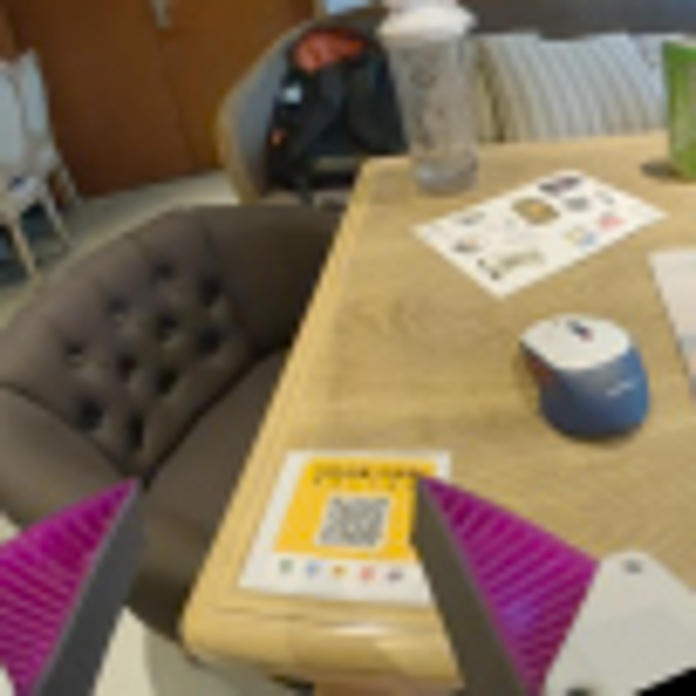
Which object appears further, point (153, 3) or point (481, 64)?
point (153, 3)

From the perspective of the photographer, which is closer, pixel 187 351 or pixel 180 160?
pixel 187 351

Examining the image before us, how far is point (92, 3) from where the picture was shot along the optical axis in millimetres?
2728

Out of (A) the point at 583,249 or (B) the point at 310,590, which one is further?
(A) the point at 583,249

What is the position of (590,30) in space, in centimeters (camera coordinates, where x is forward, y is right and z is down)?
(141.3, 72.1, -85.1)

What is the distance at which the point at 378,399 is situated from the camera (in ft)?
1.340

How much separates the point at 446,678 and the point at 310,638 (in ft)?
0.231

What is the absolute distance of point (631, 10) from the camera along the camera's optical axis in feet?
4.416

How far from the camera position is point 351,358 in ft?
1.483

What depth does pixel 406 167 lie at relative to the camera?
0.735 m

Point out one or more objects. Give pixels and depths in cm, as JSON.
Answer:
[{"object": "white paper sheet", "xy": [542, 228], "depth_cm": 54.6}, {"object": "QR code", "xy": [337, 528], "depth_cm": 32.6}, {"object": "grey tufted sofa", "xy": [146, 344], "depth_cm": 79.7}, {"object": "green bottle", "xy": [685, 112], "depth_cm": 53.3}, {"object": "light wooden table", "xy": [453, 317], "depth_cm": 46.6}, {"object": "grey computer mouse", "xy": [590, 371], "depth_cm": 33.5}]

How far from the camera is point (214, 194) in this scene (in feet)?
9.798

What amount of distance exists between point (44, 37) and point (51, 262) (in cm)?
147.9

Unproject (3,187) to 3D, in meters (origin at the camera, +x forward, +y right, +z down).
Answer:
(2.214, -1.486, -0.666)

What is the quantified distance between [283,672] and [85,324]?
57.5 cm

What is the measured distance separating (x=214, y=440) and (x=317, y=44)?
4.171ft

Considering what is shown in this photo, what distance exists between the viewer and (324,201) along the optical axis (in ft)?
4.256

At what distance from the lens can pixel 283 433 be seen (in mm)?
400
